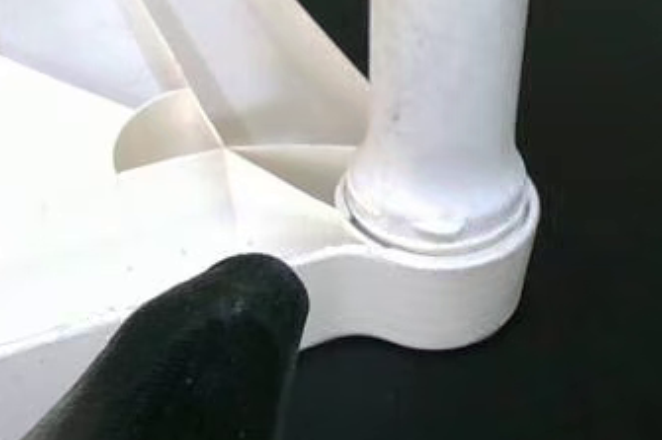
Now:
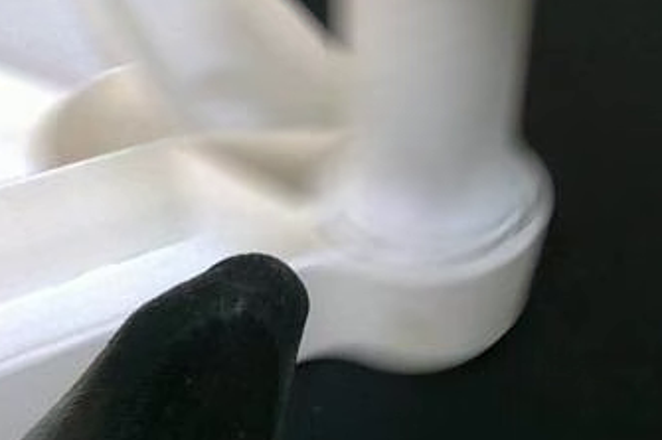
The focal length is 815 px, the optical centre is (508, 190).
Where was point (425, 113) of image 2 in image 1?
[433, 122]
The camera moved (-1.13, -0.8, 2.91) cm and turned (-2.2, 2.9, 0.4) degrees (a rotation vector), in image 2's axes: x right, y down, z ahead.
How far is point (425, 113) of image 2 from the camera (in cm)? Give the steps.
In image 1: (433, 122)
Lens distortion: small
Without the rotation = (433, 122) rotated by (2.2, -2.9, -0.4) degrees = (390, 91)
Disparity in x = 390 - 425 = -35 px
Pixels from centre = 390 - 508 = -118 px
Depth = (focal length * move right - pixels from centre * move ahead) / disparity = (815 * (-1.13) - (-118) * 2.91) / (-35) = (-920.95 - (-343.38)) / (-35) = -577.57 / (-35) = 16.5 cm
